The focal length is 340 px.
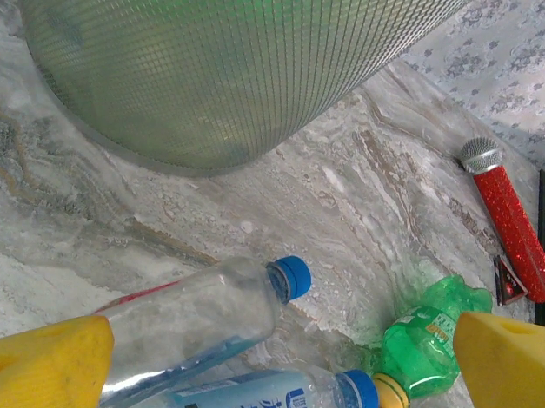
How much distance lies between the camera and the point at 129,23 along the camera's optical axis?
5.31 inches

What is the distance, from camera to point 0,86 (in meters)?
0.220

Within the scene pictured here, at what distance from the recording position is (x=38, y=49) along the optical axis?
198 mm

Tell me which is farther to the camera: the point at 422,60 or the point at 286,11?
the point at 422,60

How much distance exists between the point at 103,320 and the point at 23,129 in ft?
0.617

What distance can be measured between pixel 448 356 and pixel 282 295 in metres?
0.142

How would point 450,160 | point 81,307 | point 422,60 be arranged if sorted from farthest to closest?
point 422,60 → point 450,160 → point 81,307

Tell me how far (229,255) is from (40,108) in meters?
0.163

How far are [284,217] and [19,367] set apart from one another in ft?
0.795

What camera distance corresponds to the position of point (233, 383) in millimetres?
189

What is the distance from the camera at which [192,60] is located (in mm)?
143

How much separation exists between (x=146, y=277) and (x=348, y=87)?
0.174 m

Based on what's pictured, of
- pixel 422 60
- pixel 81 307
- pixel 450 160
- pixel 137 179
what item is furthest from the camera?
pixel 422 60

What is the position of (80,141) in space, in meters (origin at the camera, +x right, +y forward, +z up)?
(-0.132, 0.233, 0.043)

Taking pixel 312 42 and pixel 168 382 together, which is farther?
pixel 168 382

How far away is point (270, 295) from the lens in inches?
9.68

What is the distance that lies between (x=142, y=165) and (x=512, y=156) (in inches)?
24.29

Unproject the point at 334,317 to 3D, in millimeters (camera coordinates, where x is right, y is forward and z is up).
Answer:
(53, 290, -97)

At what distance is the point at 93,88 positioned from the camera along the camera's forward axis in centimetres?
18.5

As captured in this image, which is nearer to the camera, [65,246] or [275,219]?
[65,246]

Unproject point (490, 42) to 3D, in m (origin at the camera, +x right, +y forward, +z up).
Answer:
(0.314, 0.483, 0.232)

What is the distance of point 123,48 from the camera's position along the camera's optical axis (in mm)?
148

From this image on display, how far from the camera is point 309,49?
13.7 cm
